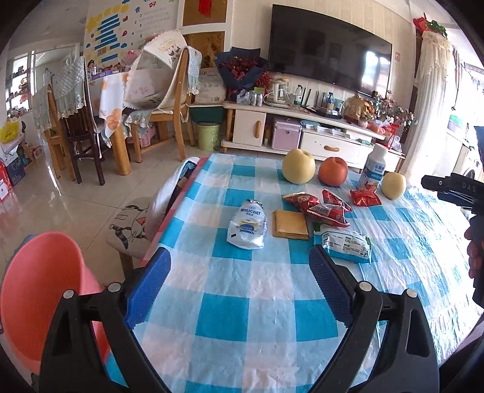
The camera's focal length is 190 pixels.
Query: How wide is the white pouch @ [249, 225] from the gripper's point of view, in centimeters? Return JSON.
Result: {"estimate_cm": 5.7}
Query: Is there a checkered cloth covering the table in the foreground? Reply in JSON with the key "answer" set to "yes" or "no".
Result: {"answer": "yes"}
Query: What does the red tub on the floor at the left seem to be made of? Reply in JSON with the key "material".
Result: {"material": "plastic"}
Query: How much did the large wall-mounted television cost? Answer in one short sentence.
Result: The photo can't tell us the television's price.
